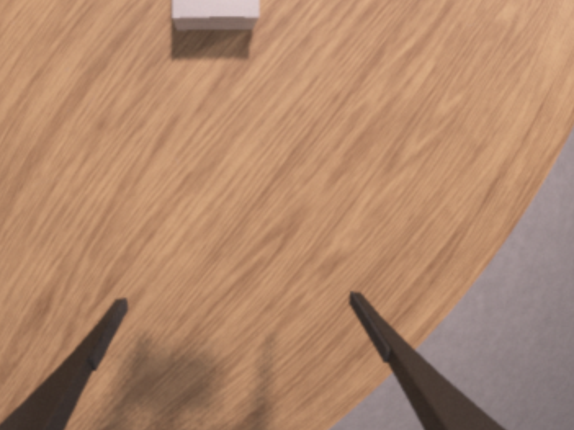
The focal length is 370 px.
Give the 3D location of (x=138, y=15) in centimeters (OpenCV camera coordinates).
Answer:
(-8.6, -12.1, 18.6)

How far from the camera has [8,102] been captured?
0.590 feet

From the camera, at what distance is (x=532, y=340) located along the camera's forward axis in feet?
5.356

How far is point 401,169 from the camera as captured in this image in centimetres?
24.7

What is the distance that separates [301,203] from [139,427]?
9.28 inches

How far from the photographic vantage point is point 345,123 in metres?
0.230

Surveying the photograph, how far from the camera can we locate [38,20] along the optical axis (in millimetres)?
171

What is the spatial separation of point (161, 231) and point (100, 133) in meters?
0.073

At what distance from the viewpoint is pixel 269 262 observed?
245mm

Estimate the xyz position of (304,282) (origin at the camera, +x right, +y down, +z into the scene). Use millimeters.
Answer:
(13, 47, 254)

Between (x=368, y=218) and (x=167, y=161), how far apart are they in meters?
0.139

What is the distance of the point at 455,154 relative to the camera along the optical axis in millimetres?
254

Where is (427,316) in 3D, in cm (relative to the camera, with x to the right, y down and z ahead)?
(12.0, 8.5, 28.8)

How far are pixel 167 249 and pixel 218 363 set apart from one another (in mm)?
99

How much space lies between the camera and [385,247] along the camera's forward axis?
261 millimetres

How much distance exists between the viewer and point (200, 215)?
0.744 feet
